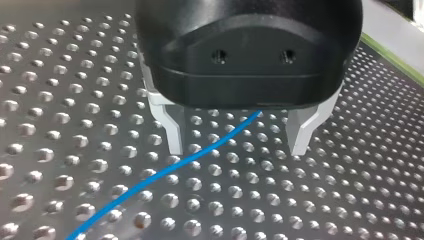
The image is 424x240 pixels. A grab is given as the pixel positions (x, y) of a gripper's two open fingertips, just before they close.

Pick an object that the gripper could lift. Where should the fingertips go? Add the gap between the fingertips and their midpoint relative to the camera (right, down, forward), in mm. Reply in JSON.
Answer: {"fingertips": [[195, 150], [261, 119]], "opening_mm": 75, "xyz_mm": [12, 3, 228]}

